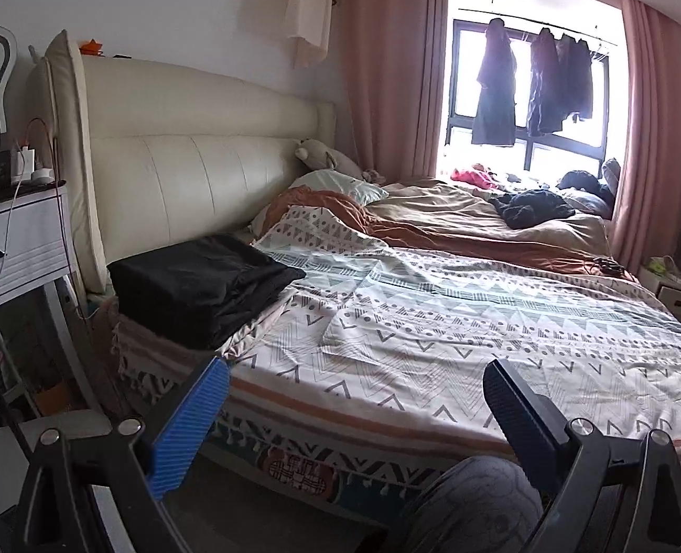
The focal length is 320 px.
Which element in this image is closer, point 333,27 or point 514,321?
point 514,321

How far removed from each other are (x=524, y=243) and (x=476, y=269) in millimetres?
341

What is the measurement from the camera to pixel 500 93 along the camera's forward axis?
181.3 centimetres

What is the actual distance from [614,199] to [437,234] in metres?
1.432

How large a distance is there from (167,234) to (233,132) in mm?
556

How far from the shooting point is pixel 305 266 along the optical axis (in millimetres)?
952

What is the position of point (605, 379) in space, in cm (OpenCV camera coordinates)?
(53.0, 21.4, 46.3)

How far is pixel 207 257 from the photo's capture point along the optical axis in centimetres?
64.1

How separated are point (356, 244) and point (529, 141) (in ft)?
6.864

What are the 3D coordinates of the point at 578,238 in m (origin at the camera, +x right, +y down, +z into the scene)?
(1.088, -0.169, 1.181)

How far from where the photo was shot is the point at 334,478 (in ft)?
1.488

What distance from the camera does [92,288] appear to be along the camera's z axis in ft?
2.098

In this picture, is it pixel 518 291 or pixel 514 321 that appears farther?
pixel 518 291

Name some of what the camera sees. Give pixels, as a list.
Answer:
- window [523,89]

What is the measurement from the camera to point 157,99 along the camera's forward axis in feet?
2.581

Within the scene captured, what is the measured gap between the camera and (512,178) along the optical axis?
204.1cm

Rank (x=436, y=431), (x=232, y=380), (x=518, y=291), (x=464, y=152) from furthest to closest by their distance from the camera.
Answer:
1. (x=464, y=152)
2. (x=518, y=291)
3. (x=232, y=380)
4. (x=436, y=431)

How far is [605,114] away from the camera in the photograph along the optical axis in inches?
69.21
